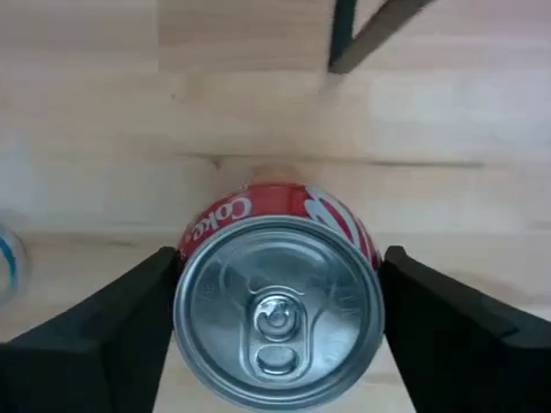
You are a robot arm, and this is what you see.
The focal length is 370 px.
Along the viewing direction, how far away is pixel (423,342)? Use mm. Answer in a sentence.
The distance between the lens and pixel (423,342) is 82 millimetres.
Along the viewing direction, how far away is pixel (150,233)? Use mm. Answer in a sentence.
The distance between the lens and pixel (150,233) is 215 millimetres.
Along the viewing direction, how far away is pixel (507,147)? Use mm. Answer in a sentence.
The distance between the lens and pixel (507,147) is 207 millimetres.
Along the viewing direction, how far away is pixel (15,352)? Use mm. Answer in a sentence.
The distance between the lens and pixel (15,352) is 39 millimetres.
Along the viewing direction, how far away is pixel (510,171)? Use mm. Answer in a sentence.
The distance between the lens and pixel (510,171) is 209 millimetres.
Along the viewing direction, how far away is pixel (421,76)? Use mm. Answer in a sentence.
The distance between the lens and pixel (421,76) is 200 millimetres.
Less than 300 millimetres between the lens and pixel (509,28)?
Yes.
How far do you reckon pixel (15,352) is from pixel (423,342)? Use mm. Answer in a sentence.
Pixel (15,352) and pixel (423,342) are 75 millimetres apart.
